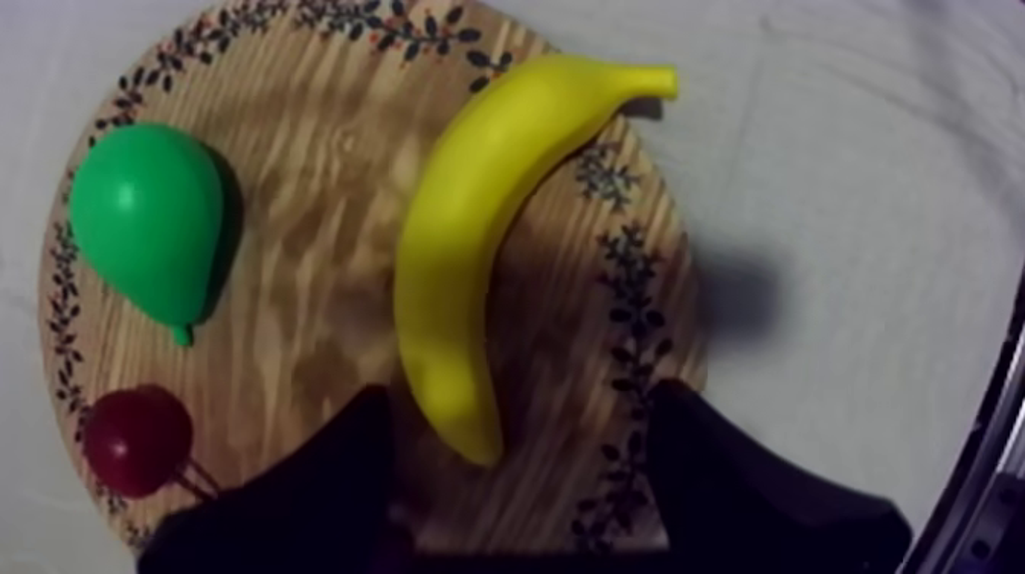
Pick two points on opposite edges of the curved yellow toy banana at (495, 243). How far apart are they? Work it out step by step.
Actual span ≈ 13.6 cm
Endpoints: (417, 403), (586, 58)
Span in pixels = √((586 − 417)² + (403 − 58)²) = 384 px
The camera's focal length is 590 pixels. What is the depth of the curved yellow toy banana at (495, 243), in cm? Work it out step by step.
Distance = focal length × actual span ÷ span in pixels = 590 × 13.6 ÷ 384 = 20.9 cm
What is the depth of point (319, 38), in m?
0.233
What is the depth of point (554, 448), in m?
0.231
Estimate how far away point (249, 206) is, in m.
0.243
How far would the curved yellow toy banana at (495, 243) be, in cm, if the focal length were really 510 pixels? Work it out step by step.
Distance = focal length × actual span ÷ span in pixels = 510 × 13.6 ÷ 384 = 18.1 cm
